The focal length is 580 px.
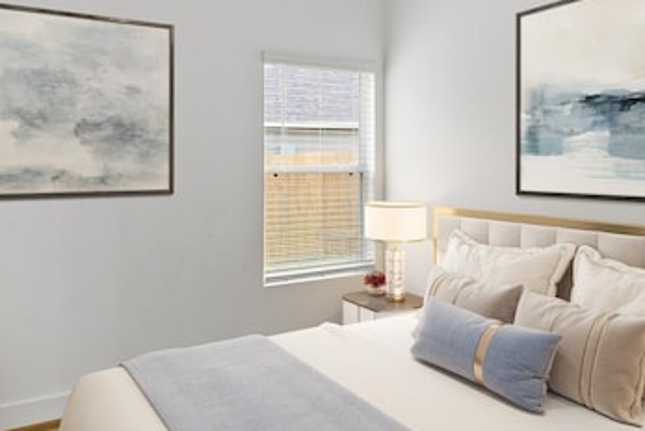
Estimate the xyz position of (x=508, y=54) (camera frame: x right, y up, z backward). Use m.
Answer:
(1.06, 0.92, -3.29)

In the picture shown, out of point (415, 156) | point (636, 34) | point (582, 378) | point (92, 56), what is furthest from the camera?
point (415, 156)

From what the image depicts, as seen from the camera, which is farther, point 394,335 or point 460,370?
point 394,335

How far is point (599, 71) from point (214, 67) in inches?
85.8

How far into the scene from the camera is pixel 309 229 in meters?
4.10

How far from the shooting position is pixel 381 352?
2.67 meters

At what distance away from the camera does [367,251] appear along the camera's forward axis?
435 centimetres

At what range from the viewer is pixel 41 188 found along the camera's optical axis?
3138 mm

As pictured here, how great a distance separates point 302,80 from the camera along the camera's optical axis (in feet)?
13.0

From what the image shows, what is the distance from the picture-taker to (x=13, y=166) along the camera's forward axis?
3.05m

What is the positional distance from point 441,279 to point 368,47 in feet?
6.65

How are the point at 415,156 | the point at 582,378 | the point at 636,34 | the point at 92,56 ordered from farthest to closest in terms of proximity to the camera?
the point at 415,156 → the point at 92,56 → the point at 636,34 → the point at 582,378

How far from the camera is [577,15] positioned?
9.44 ft

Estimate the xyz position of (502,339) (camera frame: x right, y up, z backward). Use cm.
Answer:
(67, -45, -221)

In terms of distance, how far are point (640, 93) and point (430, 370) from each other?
155 cm

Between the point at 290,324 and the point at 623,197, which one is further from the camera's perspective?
the point at 290,324

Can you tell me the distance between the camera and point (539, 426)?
196 centimetres

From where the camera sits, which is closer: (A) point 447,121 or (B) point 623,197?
(B) point 623,197

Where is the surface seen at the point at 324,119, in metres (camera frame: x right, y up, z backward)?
(0.01, 0.68, -4.08)

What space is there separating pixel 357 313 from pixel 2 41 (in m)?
2.56

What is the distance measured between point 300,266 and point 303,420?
2165 millimetres

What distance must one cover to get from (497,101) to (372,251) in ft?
4.93

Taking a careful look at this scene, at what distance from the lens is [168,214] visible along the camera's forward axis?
11.5ft
